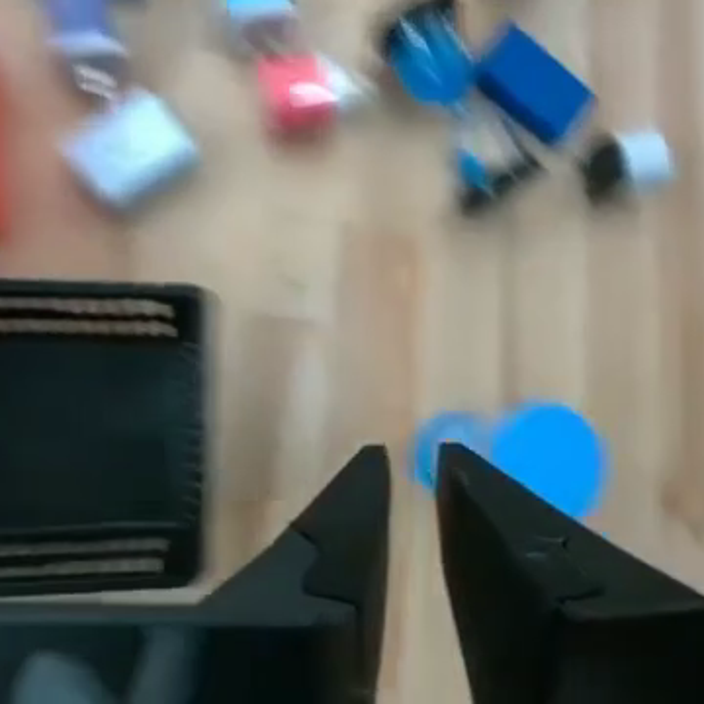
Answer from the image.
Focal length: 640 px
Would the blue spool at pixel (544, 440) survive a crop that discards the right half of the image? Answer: no
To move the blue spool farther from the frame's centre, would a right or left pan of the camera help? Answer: left
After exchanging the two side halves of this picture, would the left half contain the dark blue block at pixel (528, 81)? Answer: yes
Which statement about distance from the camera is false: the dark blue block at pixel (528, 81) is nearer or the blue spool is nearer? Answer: the dark blue block is nearer
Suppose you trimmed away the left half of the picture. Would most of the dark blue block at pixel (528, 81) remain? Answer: yes
